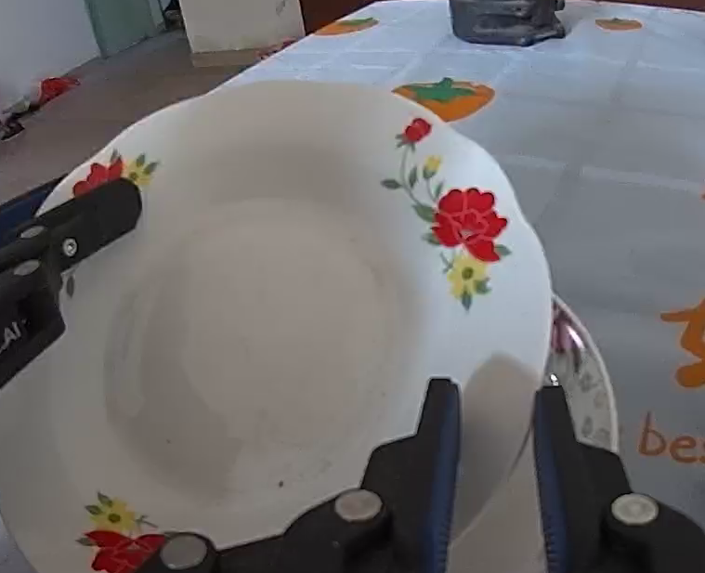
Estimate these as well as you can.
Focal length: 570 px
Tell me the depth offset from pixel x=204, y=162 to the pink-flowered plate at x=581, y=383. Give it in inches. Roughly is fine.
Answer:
-2 inches
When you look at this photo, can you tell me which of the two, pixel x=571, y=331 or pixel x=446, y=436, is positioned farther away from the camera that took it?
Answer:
pixel x=571, y=331
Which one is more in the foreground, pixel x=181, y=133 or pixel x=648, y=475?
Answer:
pixel x=648, y=475
